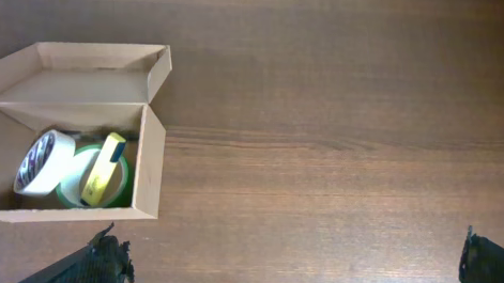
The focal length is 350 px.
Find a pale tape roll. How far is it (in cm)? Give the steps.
Location: (43, 170)
Edges: (30, 195), (61, 133)
Size in pixels = √((61 − 30)² + (195 − 133)²) = 69 px
Real size ≈ 8.3 cm
Depth = focal length × real size ÷ size in pixels = 350 × 8.3 ÷ 69 = 42.1 cm
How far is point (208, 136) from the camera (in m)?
0.54
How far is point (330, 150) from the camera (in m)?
0.55
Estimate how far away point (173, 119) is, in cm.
54.3
